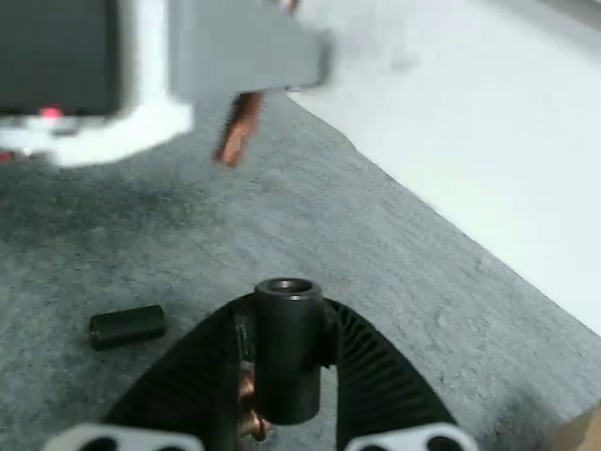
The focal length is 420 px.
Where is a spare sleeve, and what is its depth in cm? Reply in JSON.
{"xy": [127, 325], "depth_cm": 21.1}
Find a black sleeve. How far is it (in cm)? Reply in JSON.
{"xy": [286, 349], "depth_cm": 10.9}
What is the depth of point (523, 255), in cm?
43.5
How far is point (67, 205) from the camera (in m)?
0.273
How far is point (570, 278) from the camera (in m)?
0.413
